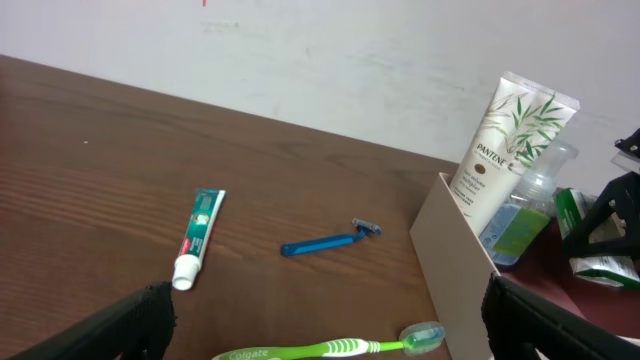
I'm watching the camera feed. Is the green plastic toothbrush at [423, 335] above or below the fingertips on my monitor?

below

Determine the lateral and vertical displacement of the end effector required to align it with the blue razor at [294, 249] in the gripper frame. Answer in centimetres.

left by 3 centimeters; down by 14 centimeters

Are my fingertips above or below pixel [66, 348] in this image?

above

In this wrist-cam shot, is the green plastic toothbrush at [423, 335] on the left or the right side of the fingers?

right

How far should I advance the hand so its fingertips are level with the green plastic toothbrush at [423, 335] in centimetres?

approximately 11 centimeters

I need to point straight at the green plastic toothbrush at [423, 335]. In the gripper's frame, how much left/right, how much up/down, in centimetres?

right by 8 centimeters; down by 16 centimeters

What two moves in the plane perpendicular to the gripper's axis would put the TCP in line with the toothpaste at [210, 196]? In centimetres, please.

left by 12 centimeters; down by 10 centimeters

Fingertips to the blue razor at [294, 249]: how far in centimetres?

approximately 24 centimeters

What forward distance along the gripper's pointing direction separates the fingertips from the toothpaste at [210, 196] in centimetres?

approximately 24 centimeters

